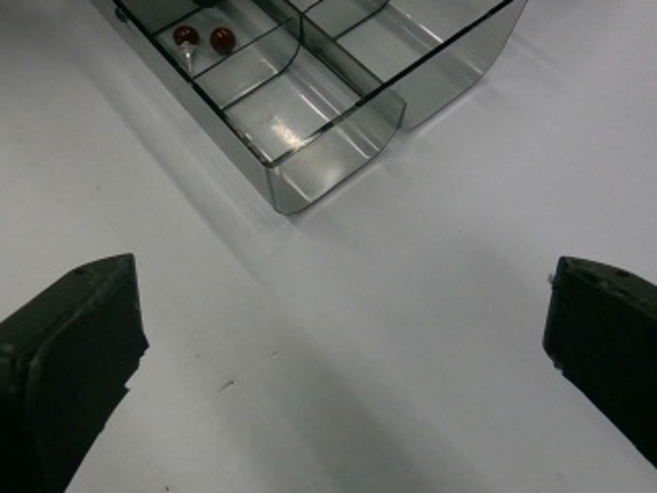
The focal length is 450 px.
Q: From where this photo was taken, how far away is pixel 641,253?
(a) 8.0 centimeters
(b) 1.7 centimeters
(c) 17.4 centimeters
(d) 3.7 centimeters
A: c
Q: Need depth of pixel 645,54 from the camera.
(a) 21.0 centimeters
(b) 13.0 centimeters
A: a
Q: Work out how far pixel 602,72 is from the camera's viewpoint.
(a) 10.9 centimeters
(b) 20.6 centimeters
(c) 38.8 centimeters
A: b
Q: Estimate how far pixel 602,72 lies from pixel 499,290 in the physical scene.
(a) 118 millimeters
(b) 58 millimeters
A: a
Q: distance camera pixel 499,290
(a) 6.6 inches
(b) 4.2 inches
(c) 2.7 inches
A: a
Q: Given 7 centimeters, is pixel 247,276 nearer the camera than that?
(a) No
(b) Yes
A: a
